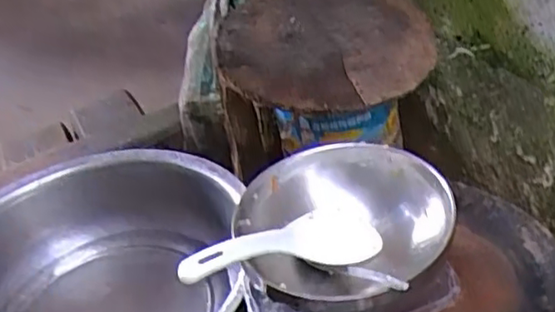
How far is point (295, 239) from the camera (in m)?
0.48
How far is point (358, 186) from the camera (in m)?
0.48
